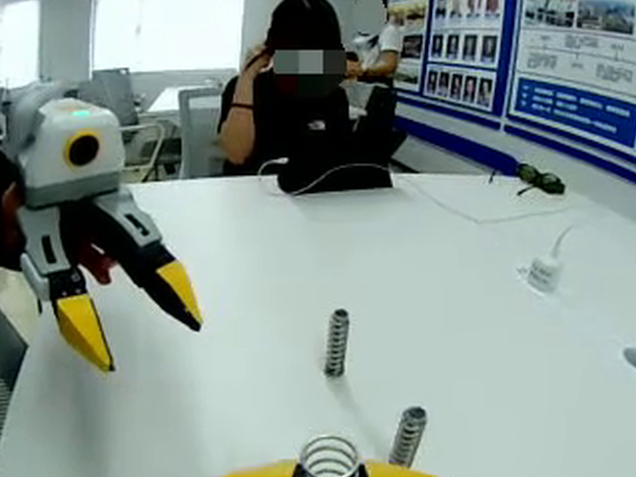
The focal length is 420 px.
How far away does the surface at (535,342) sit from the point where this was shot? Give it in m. around 0.379 m
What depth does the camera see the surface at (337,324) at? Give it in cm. around 30.7 cm
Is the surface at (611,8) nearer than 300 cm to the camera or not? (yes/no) yes
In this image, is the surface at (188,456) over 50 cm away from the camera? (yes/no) no
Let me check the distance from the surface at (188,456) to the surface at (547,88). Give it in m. around 2.836 m
